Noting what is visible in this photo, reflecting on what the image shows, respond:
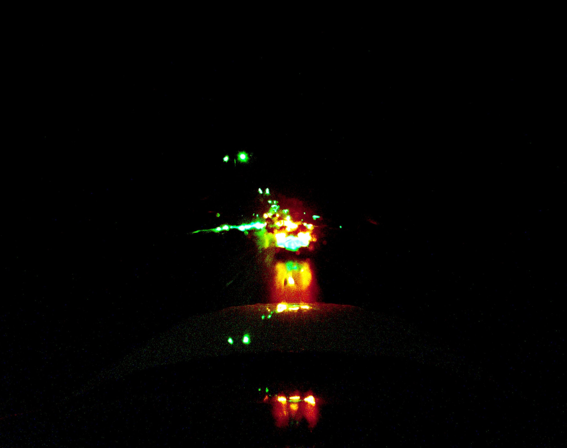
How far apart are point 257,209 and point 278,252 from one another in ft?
159

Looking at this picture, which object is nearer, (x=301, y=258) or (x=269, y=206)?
(x=301, y=258)

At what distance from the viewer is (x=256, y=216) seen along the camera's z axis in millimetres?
57600

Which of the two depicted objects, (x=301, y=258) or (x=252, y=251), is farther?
(x=252, y=251)

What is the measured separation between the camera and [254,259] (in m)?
9.07

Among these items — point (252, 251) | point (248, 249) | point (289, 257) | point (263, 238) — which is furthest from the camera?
point (263, 238)

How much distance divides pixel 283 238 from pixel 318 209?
1792 inches

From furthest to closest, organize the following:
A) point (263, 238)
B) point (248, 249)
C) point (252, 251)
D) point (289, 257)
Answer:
point (263, 238) → point (248, 249) → point (252, 251) → point (289, 257)

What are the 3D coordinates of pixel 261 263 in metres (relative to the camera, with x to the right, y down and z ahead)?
(-0.97, 1.50, 7.88)

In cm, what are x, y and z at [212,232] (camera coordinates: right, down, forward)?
(-658, 83, 1857)

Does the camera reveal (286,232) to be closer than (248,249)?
Yes

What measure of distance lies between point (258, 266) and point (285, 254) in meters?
2.80

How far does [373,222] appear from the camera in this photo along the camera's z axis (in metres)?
25.8

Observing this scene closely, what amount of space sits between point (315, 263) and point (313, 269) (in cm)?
105

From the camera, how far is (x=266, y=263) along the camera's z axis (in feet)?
26.0

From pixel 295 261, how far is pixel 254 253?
2.84 m

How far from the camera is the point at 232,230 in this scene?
2407 cm

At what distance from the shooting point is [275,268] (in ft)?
22.9

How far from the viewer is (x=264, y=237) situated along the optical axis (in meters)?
57.6

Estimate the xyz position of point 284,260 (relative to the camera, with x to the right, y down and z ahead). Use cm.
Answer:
(-13, 148, 848)

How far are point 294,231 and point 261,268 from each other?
3269mm

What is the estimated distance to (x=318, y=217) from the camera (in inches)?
2155

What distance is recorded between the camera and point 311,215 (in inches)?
2152
